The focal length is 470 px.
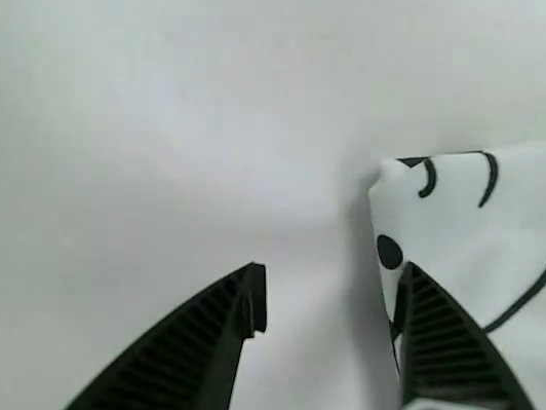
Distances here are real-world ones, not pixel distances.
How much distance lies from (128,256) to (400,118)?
0.103m

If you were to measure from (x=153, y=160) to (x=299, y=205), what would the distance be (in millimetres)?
50

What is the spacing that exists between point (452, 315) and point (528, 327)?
67 millimetres

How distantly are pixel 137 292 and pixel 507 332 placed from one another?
128 millimetres

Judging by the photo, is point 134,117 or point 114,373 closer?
point 114,373

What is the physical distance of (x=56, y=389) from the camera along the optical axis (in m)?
0.186

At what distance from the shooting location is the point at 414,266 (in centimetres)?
12.5

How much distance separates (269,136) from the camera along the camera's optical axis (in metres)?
0.150

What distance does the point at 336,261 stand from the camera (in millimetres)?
164

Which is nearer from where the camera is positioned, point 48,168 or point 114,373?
point 114,373

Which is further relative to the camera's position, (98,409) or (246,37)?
(246,37)

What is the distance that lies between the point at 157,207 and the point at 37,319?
66mm

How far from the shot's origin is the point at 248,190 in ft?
0.511

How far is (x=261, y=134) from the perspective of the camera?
0.150m

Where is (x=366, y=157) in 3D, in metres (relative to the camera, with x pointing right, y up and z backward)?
(0.030, 0.015, -0.151)

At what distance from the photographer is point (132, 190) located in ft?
0.514

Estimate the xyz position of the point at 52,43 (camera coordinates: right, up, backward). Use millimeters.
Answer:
(-66, 48, -141)

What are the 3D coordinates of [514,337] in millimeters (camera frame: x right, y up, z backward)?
(80, -44, -154)

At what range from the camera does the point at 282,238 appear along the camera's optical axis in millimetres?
162

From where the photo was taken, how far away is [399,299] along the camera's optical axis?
12.5 centimetres

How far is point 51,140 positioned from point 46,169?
0.010m
